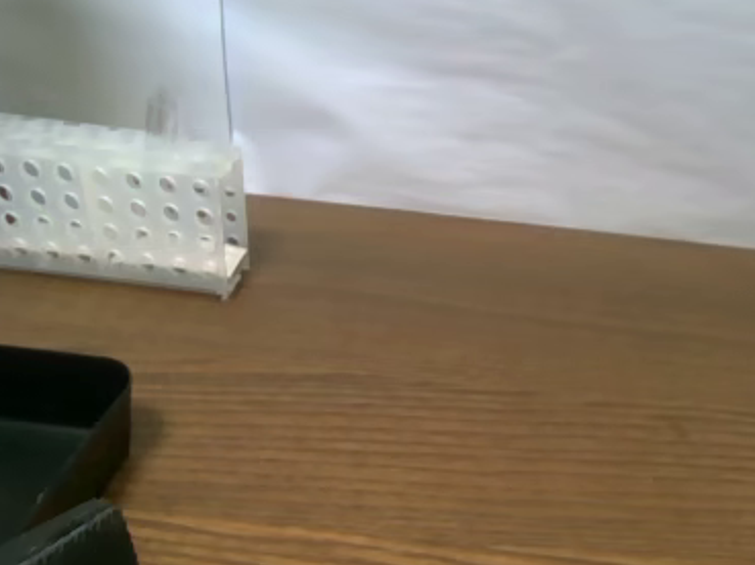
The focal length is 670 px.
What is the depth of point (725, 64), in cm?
56.1
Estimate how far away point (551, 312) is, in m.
0.508
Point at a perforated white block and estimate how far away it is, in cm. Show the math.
Location: (95, 201)
Edges: (86, 276), (103, 128)
Apparent span = √((103 - 86)² + (276 - 128)²) = 149 px
True span ≈ 10.3 cm
Distance = focal length × true span / apparent span = 670 × 10.3 / 149 = 46.3 cm
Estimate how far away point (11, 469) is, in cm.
32.1
